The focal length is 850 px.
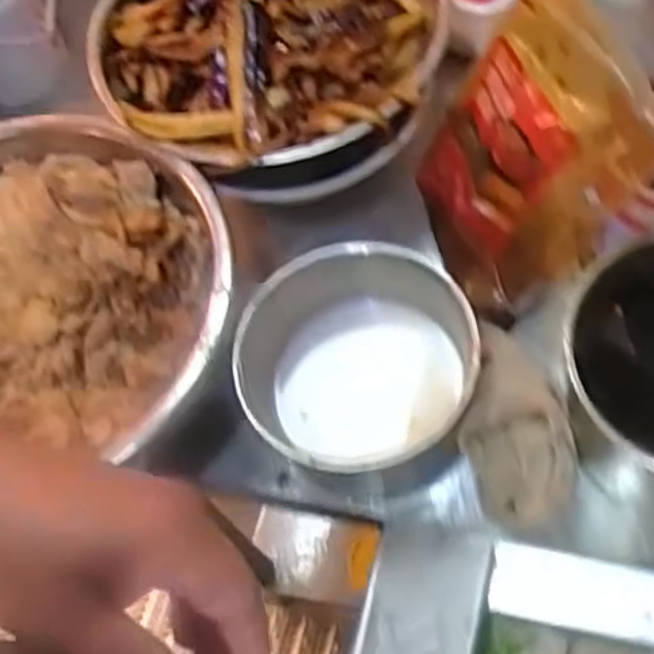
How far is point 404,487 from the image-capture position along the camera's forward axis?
0.537 metres

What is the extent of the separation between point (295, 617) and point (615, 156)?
3.093ft

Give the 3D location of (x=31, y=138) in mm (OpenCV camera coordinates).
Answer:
(-194, -125, 589)

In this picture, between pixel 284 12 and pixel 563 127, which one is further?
pixel 284 12

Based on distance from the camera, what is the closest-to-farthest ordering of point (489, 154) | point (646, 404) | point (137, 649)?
point (137, 649)
point (646, 404)
point (489, 154)

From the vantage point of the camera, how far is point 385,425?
1.908ft

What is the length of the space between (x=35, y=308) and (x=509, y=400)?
298mm

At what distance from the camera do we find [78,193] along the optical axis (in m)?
0.553

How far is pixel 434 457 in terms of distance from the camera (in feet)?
1.768

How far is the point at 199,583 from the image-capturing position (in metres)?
0.328

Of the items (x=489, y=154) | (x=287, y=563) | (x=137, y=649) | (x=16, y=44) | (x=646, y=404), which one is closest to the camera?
(x=137, y=649)

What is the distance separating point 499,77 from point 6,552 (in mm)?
382

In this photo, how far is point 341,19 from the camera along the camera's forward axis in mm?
589

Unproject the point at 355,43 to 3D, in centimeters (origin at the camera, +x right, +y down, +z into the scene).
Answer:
(2.1, -19.3, 58.4)

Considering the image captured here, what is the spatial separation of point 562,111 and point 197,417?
296mm

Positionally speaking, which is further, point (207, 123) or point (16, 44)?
point (16, 44)

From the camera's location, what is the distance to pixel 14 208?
1.880ft

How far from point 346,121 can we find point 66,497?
311 mm

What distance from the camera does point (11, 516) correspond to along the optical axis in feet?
1.056

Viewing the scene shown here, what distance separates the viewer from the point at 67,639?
31.9 centimetres

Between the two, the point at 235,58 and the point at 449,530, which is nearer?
the point at 449,530

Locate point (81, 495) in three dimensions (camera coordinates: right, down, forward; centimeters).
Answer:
(-9.0, 6.3, 32.6)

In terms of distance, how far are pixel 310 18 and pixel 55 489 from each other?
380 millimetres
